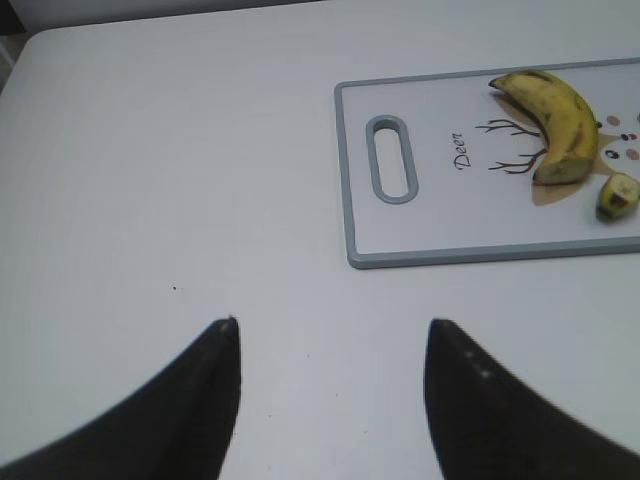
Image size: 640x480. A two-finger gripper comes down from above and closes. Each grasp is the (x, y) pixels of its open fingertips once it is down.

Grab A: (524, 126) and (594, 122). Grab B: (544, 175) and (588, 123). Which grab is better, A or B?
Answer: A

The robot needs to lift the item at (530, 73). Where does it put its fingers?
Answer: [[521, 152], [613, 145]]

